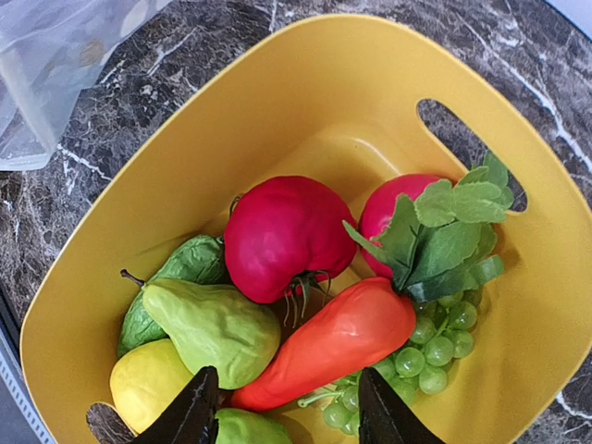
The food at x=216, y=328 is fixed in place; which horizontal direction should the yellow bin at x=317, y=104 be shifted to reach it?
Left
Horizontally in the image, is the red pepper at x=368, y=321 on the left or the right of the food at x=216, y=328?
Right
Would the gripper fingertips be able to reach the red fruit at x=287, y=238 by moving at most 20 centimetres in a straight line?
Yes
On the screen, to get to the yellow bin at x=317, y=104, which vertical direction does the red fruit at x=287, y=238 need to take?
Up
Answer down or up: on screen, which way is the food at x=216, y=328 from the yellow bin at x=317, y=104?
Down
